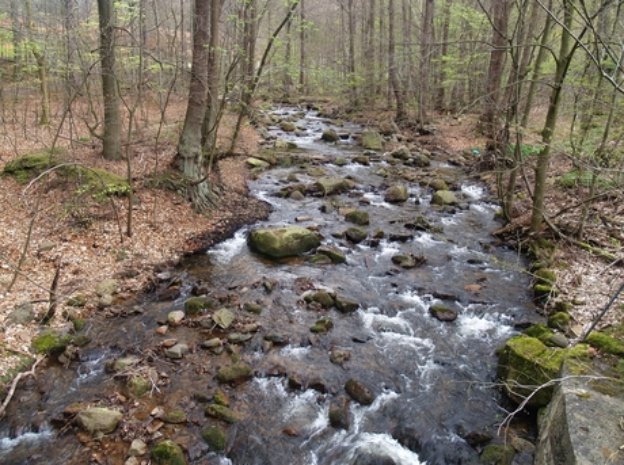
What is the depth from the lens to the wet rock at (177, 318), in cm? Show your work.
Edge pixels: (167, 316), (184, 316)
Physical size parallel to the image plane: about 32.2 cm
Size in the image = 184 - 167 = 17 px
Focal length: about 430 px
Depth = focal length * physical size / size in the image = 430 * 32.2 / 17 = 814.5 cm
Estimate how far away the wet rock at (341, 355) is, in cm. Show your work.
Edge pixels: (329, 355), (351, 355)
Physical size parallel to the image plane: about 36.1 cm
Size in the image = 351 - 329 = 22 px
Depth = focal length * physical size / size in the image = 430 * 36.1 / 22 = 705.6 cm
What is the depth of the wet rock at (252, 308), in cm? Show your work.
Edge pixels: (243, 304), (262, 310)
Physical size parallel to the image plane: about 36.8 cm
Size in the image = sqrt((262 - 243)^2 + (310 - 304)^2) = 20 px
Depth = focal length * physical size / size in the image = 430 * 36.8 / 20 = 791.2 cm
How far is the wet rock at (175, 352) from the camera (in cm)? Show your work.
Edge pixels: (167, 356), (188, 345)
Physical size parallel to the image plane: about 38.5 cm
Size in the image = sqrt((188 - 167)^2 + (356 - 345)^2) = 24 px
Depth = focal length * physical size / size in the image = 430 * 38.5 / 24 = 689.8 cm
